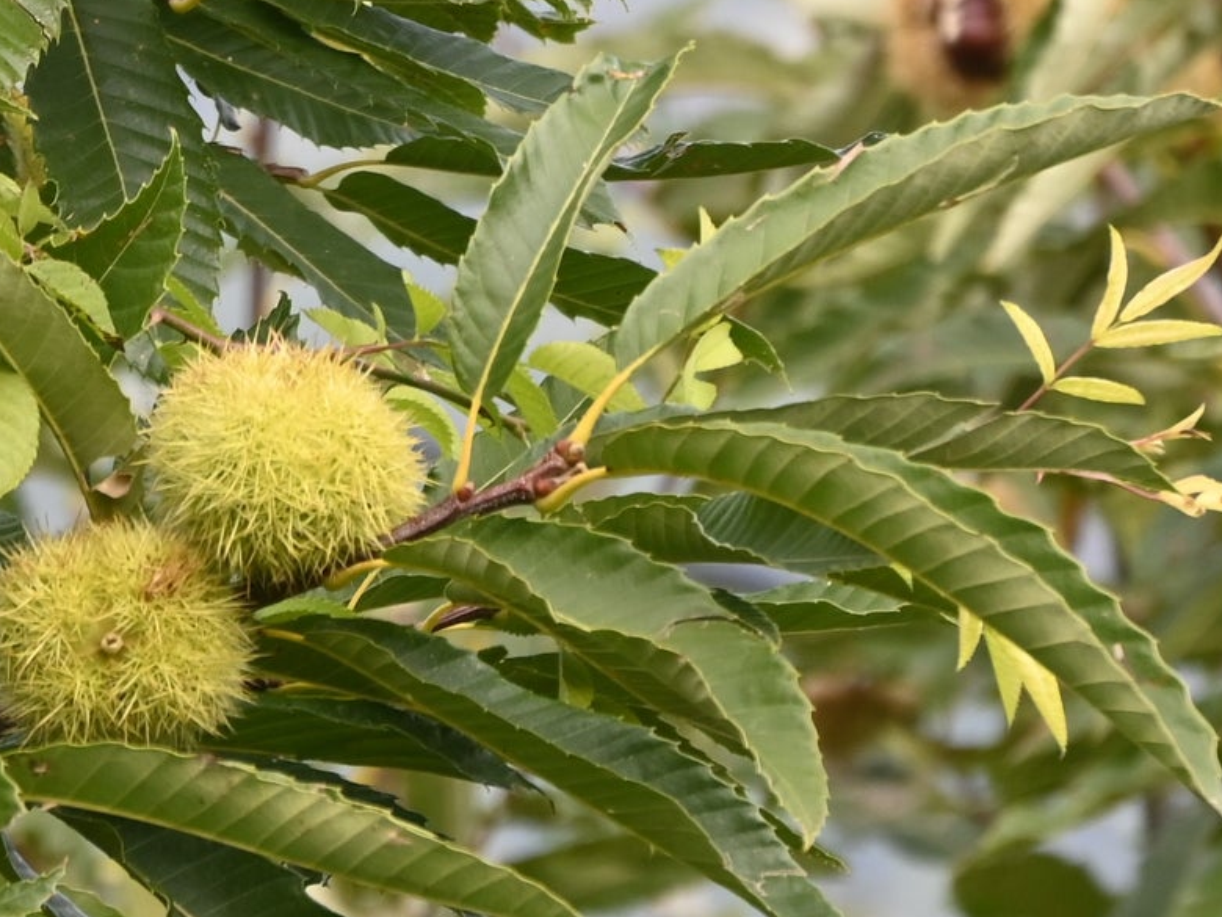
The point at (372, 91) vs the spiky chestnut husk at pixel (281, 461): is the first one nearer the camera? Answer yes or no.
No.
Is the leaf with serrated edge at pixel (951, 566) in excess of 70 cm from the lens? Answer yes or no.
Yes.
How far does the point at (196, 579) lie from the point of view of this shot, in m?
1.047 m from the camera.
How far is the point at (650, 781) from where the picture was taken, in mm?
The depth is 1024 mm.
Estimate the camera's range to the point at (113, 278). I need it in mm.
The camera is 1091 mm from the point at (113, 278).
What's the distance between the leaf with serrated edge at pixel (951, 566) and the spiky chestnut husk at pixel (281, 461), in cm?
Looks like 15.2 cm.
